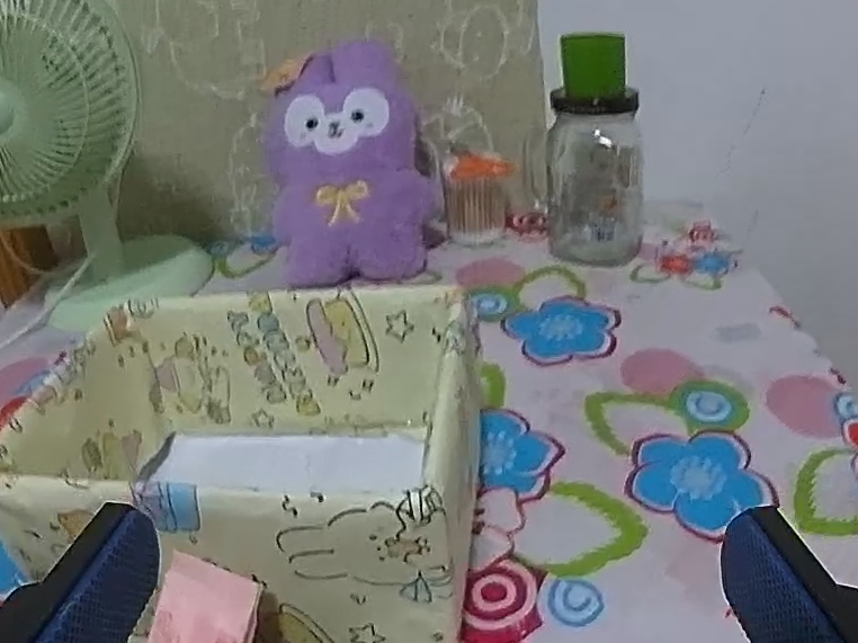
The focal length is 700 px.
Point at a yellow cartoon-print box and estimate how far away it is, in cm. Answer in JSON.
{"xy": [265, 446], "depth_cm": 38.3}
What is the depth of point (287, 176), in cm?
57.7
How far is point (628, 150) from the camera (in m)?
0.53
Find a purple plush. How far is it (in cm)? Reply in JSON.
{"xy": [346, 170], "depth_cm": 55.9}
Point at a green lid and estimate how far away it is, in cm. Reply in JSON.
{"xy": [595, 67], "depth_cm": 50.4}
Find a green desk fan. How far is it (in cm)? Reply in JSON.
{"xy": [23, 119], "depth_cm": 42.9}
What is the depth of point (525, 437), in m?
0.39
